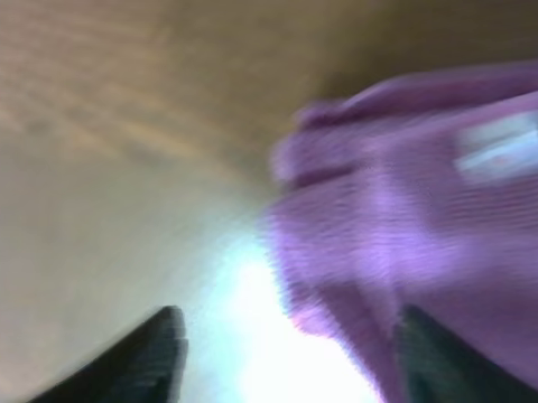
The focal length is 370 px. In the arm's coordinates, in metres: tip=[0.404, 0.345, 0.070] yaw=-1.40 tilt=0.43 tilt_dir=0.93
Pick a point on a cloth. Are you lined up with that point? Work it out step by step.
Cloth: at (513, 255)
Spot straight below the gripper: (332, 262)
Gap right in the picture ≈ 0.069 m
Gap up in the picture ≈ 0.010 m
Picture right, in the arm's axes = (cos(yaw), sin(yaw)) = (cos(-1.40), sin(-1.40)) = (0.170, -0.985)
Picture up, in the arm's axes = (-sin(yaw), cos(yaw)) = (0.985, 0.170)
Move = gap right × picture right + gap up × picture up = 0.069 × (0.170, -0.985) + 0.010 × (0.985, 0.170) = (0.022, -0.066) m
New position = tip + move = (0.404, 0.345) + (0.022, -0.066) = (0.426, 0.279) m
Distance to move = √(0.022² + (-0.066)²) = 0.070 m
Lined up (within 0.02 m)? 0.070 ≥ 0.02, so no
